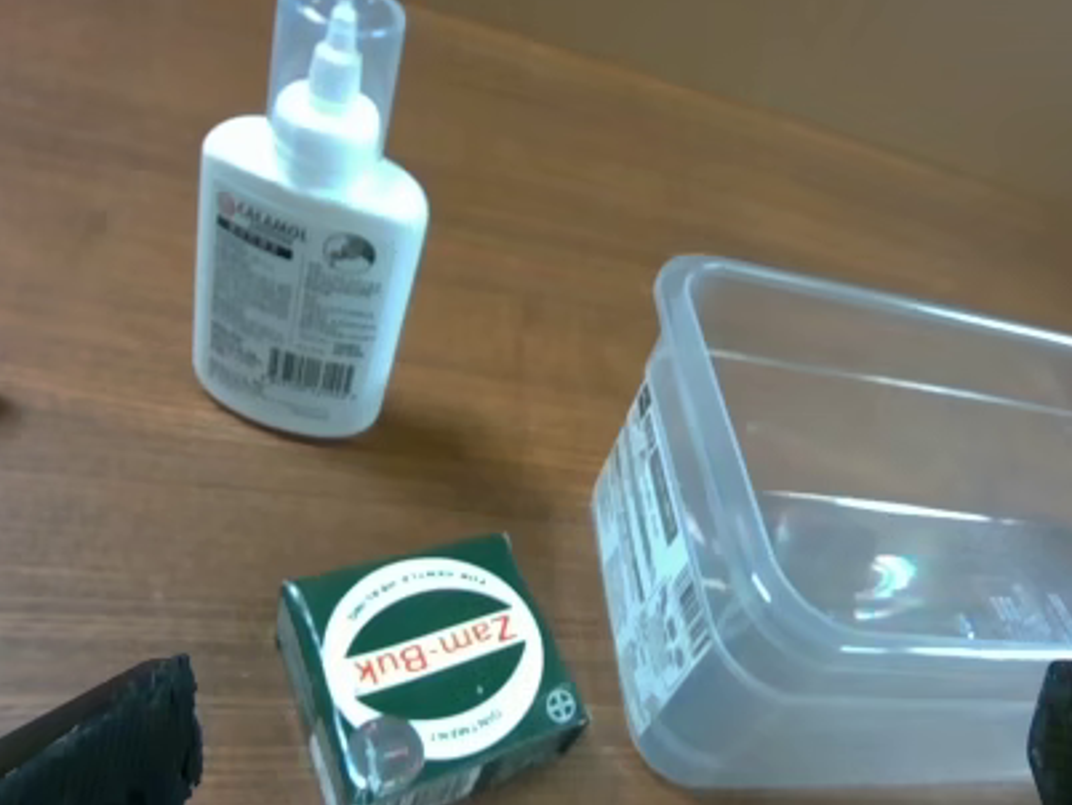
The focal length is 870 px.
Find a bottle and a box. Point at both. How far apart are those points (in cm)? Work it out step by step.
Bottle: at (313, 209), depth ≈ 22.5 cm
Box: at (438, 699), depth ≈ 21.1 cm
Offset in the image plane ≈ 12.8 cm
Depth offset = 22.5 − 21.1 = 1.4 cm
Distance = √(offset in the image plane² + depth offset²) = √(12.8² + 1.4²) = 12.9 cm
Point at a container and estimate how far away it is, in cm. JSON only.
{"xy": [934, 497], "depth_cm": 36.2}
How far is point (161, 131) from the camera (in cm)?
37.1
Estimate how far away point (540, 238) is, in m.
0.416
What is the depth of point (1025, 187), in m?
0.695
